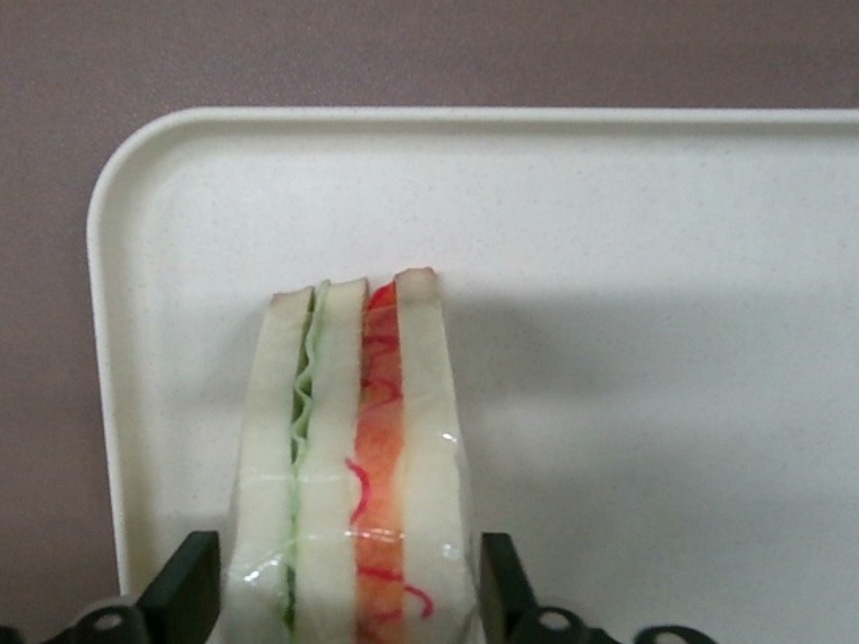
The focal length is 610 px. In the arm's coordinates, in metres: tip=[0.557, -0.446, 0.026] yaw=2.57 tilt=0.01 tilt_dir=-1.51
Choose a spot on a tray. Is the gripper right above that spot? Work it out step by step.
Tray: at (673, 280)
Spot straight below the gripper: (353, 554)
Error right in the picture ≈ 0.091 m
Error up in the picture ≈ 0.071 m
Picture right, in the arm's axes = (cos(yaw), sin(yaw)) = (cos(2.57), sin(2.57)) = (-0.841, 0.541)
Picture up, in the arm's axes = (-sin(yaw), cos(yaw)) = (-0.541, -0.841)
Move = error right * picture right + error up * picture up = 0.091 * (-0.841, 0.541) + 0.071 * (-0.541, -0.841) = (-0.115, -0.010) m
Goal = tip + move = (0.557, -0.446) + (-0.115, -0.010) = (0.442, -0.456) m
Length of the move = sqrt((-0.115)^2 + (-0.010)^2) = 0.115 m
Lined up (within 0.02 m)? 0.115 >= 0.02, so no
